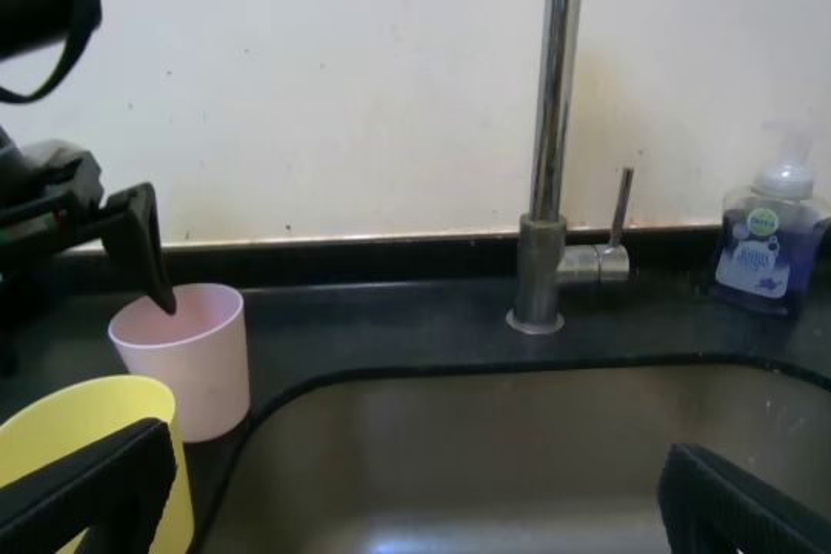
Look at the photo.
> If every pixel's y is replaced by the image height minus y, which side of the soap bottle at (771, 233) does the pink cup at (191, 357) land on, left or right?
left
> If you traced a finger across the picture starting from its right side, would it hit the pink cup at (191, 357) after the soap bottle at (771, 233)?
yes
